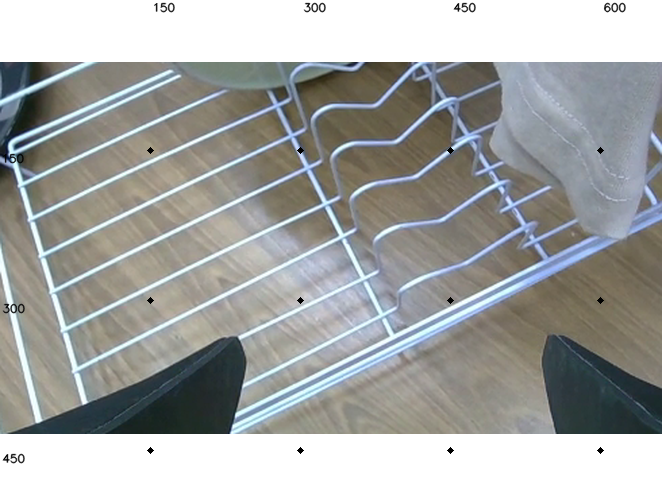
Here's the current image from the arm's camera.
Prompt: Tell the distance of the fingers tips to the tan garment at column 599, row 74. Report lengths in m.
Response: 0.094 meters

